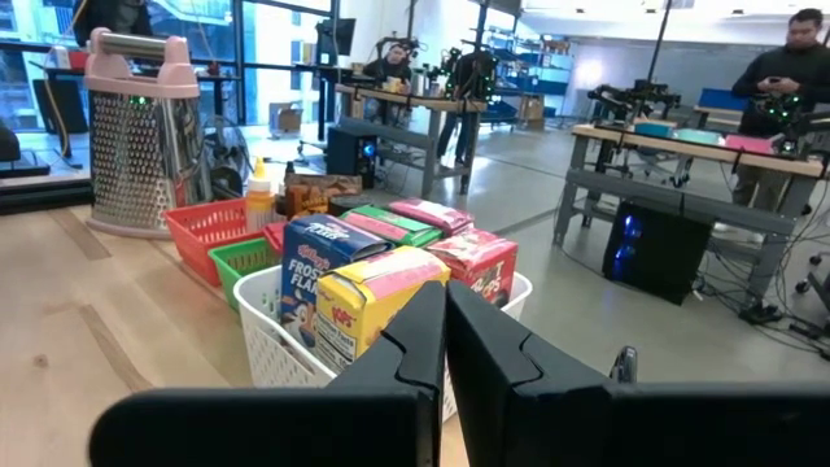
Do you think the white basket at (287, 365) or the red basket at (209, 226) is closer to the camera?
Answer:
The white basket.
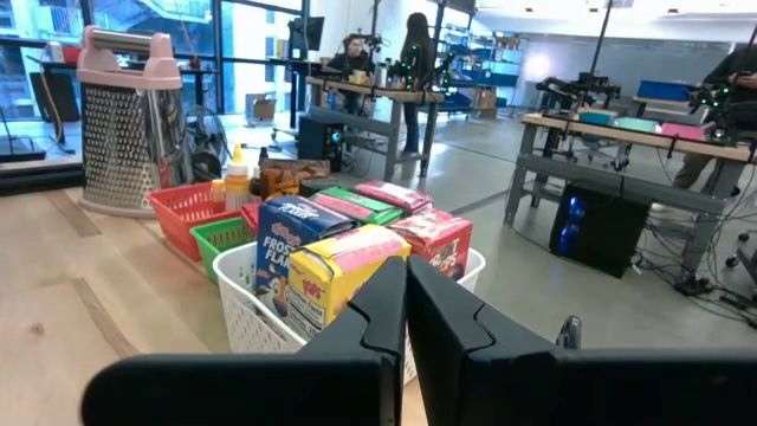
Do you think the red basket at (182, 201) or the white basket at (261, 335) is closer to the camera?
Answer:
The white basket.
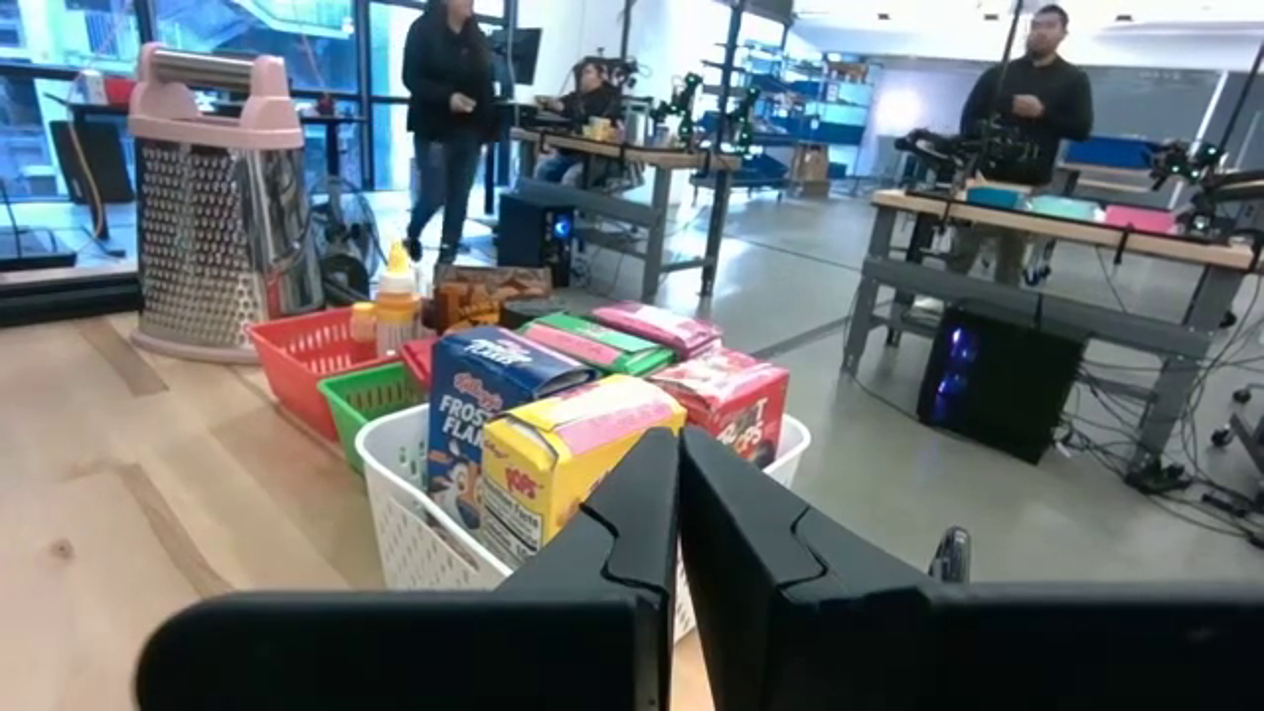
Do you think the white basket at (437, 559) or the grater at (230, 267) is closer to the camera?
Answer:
The white basket.
